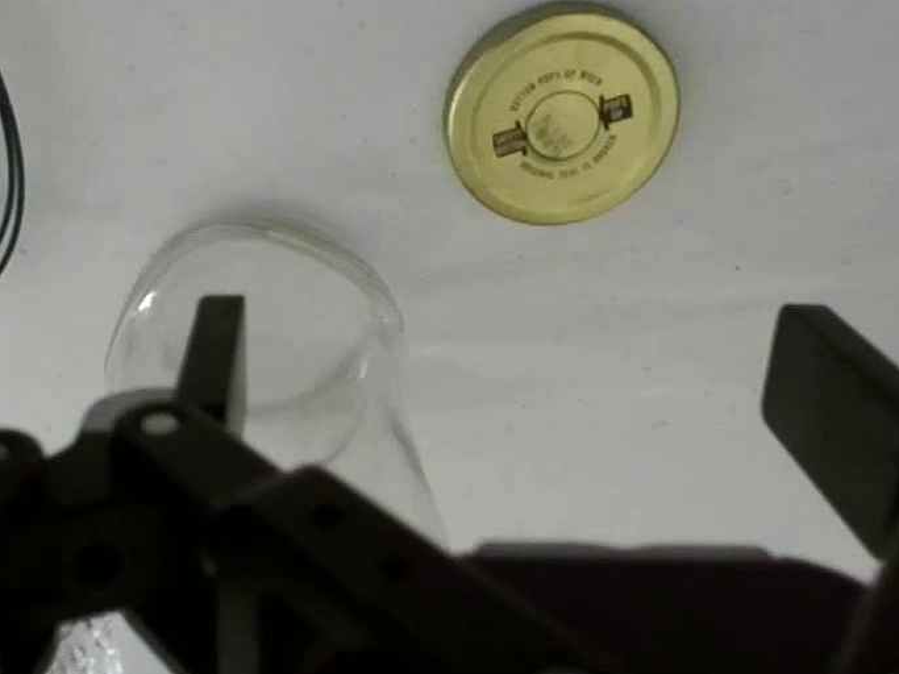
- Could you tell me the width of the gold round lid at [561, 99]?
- 6.6 centimeters
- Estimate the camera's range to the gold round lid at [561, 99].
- 27.5 centimeters
